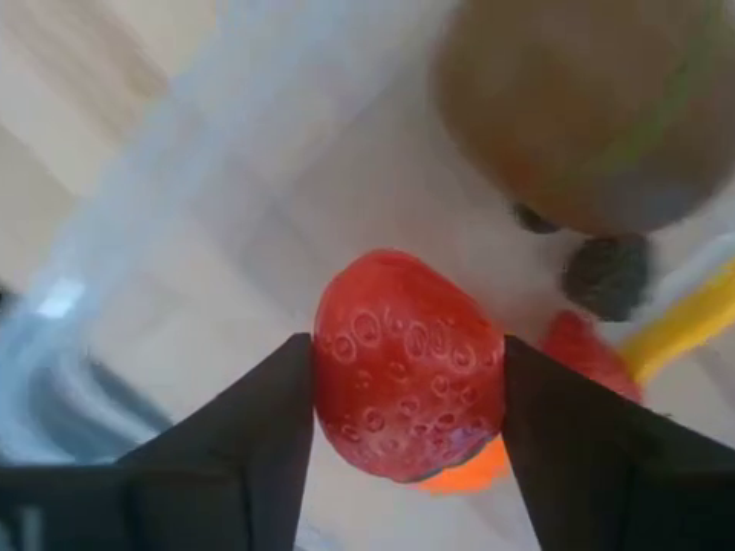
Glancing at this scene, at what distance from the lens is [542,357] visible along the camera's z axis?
0.284 ft

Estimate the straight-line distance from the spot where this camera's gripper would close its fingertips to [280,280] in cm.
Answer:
6.3

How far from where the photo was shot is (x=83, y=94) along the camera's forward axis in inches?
5.18

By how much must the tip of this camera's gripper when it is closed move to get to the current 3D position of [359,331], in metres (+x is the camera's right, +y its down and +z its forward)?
(-0.013, -0.008, -0.012)

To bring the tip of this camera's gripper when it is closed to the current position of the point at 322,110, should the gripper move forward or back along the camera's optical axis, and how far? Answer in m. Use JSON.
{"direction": "forward", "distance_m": 0.024}

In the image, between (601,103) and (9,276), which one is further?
(9,276)

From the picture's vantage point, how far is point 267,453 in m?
0.064

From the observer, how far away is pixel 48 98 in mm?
132

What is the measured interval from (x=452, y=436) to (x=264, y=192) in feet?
0.280

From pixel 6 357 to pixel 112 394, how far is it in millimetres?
35

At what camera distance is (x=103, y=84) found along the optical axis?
13.1cm

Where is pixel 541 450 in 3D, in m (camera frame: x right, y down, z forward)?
(0.029, 0.029, 0.082)

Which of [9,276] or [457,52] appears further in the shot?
[9,276]

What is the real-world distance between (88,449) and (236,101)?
0.442ft

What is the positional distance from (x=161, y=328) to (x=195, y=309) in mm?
14

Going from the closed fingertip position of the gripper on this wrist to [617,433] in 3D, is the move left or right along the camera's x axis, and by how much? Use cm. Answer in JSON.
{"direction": "right", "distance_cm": 2.0}

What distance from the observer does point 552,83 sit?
0.261ft

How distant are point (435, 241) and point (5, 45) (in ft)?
0.406

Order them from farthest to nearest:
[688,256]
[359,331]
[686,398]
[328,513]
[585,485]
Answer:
[328,513], [686,398], [688,256], [359,331], [585,485]

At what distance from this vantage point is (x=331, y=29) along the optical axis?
12.4 centimetres

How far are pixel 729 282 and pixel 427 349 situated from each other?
3.92 inches

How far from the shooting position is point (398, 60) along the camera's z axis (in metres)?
0.127

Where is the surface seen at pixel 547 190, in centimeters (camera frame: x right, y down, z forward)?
(3.2, -1.5, 8.8)

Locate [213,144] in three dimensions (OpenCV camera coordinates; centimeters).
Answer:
(-4.2, -3.6, 13.7)

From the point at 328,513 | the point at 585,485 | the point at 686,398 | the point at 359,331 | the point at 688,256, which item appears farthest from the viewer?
the point at 328,513

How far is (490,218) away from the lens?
14.6cm

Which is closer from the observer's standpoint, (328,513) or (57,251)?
(57,251)
